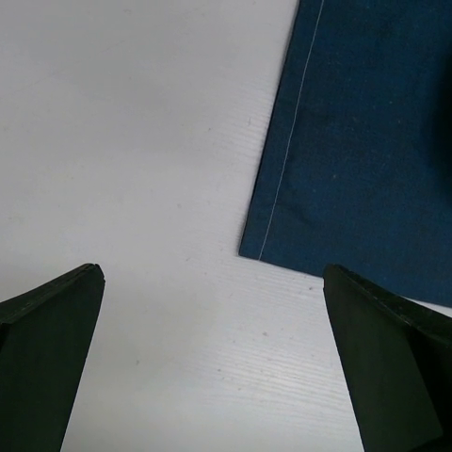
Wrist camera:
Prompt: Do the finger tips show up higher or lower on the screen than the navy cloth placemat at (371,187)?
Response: Lower

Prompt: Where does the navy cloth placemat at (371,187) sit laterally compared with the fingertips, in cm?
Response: Right by 13.3 centimetres

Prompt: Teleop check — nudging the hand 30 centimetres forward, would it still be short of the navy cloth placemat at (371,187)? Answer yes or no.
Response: No

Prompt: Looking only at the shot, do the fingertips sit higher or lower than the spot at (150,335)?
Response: Higher

